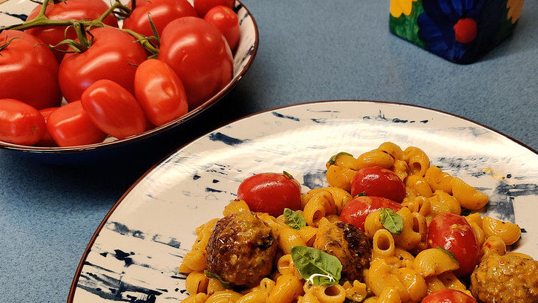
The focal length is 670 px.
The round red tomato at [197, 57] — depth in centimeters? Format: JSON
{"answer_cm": 41.8}
